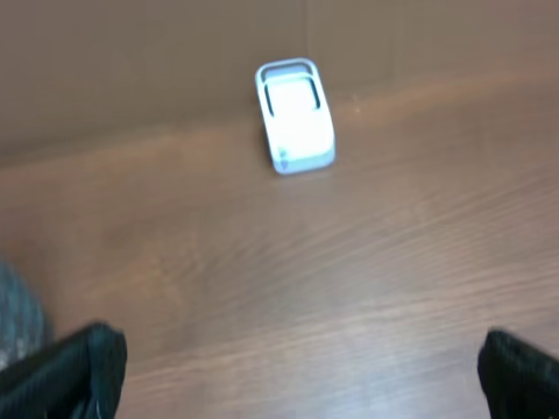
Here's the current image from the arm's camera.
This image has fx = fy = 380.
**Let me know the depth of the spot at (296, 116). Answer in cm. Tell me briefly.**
51.2cm.

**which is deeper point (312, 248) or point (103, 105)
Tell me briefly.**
point (103, 105)

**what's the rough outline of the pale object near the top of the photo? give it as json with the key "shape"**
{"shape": "rounded rectangle"}

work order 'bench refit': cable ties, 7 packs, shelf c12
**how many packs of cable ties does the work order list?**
7 packs

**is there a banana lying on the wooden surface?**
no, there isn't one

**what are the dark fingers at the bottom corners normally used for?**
they're used for gripping and picking things up.

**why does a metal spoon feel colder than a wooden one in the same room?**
metal conducts heat away from your hand faster than wood does.

